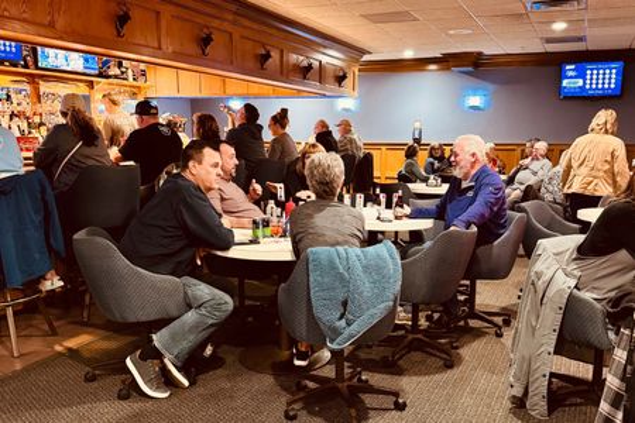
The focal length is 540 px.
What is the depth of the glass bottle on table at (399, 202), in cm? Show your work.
Endpoints: (398, 190), (401, 218)
Physical size ≈ 20.7 cm
Size in pixels = √((401 - 398)² + (218 - 190)²) = 28 px
Depth = focal length × physical size / size in pixels = 540 × 20.7 / 28 = 399.2 cm
